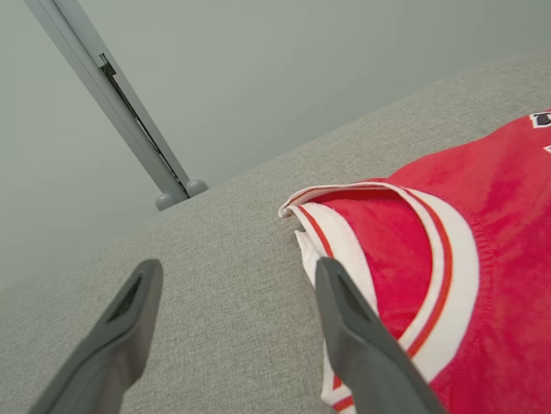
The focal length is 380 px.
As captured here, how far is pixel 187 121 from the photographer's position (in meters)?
0.66

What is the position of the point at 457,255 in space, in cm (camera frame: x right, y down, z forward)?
(7.6, 2.0, 16.9)

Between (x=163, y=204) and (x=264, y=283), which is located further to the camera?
(x=163, y=204)

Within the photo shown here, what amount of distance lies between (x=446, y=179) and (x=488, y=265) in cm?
6.9

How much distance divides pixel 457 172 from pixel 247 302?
0.458 ft

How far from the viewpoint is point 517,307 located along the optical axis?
14.6 centimetres

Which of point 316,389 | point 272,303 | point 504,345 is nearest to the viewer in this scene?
point 504,345

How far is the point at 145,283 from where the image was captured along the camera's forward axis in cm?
9.2

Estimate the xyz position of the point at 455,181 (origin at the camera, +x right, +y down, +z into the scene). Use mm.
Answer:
(94, -14, 212)

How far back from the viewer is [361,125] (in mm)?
382

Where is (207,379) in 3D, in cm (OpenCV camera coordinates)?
(-3.6, 9.1, 19.7)

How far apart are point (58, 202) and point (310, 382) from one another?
2.274ft

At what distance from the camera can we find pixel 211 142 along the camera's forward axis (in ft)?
2.27

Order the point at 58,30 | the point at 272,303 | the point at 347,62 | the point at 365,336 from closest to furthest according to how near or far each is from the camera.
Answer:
the point at 365,336, the point at 272,303, the point at 58,30, the point at 347,62

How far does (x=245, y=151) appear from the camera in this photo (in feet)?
2.34

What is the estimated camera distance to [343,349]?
82 millimetres

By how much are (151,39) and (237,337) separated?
0.53 m

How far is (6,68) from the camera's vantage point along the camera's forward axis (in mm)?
559

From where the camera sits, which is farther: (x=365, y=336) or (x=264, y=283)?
(x=264, y=283)

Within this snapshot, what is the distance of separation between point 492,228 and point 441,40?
1.937ft

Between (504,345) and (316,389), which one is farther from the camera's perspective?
(316,389)

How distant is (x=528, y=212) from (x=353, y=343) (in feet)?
0.44

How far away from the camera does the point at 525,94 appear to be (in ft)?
1.00
